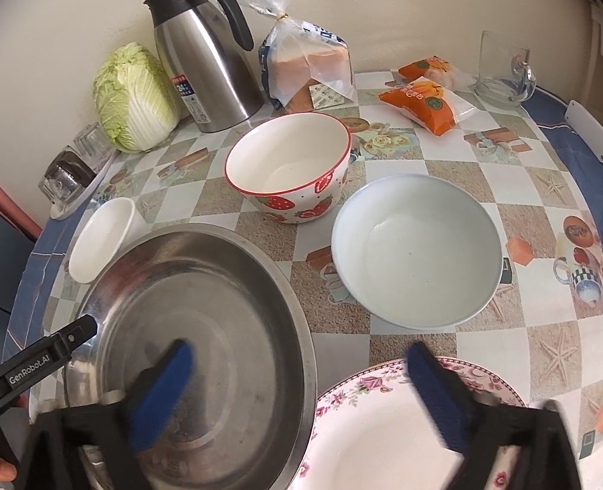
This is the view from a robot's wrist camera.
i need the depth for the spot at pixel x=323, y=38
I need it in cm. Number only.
27.4
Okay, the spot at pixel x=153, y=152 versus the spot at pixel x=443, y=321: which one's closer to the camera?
spot at pixel x=443, y=321
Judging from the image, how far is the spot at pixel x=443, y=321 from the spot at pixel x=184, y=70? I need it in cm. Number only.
42.9
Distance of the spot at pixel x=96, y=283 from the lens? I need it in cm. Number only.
19.4
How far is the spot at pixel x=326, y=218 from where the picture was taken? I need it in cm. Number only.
24.7
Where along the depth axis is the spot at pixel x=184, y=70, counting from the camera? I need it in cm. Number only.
30.4
